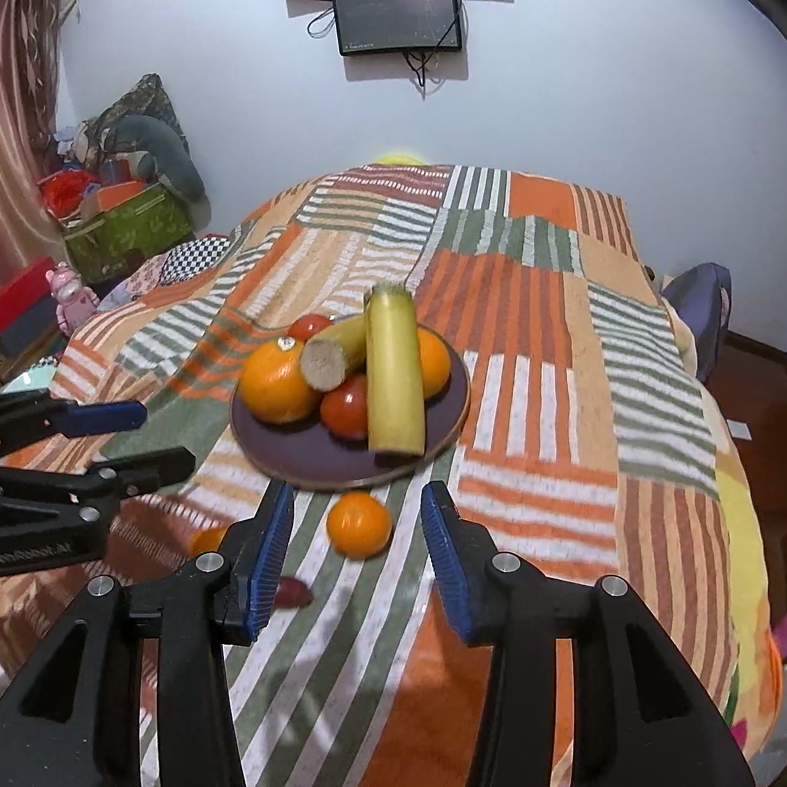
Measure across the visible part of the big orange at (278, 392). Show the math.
Physical size ≈ 6.3 cm
Opposite edges: (262, 345), (289, 422)
Apparent size = √((289 − 262)² + (422 − 345)²) = 82 px
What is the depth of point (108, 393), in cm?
36.5
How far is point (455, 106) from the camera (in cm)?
92.3
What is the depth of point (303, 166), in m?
1.24
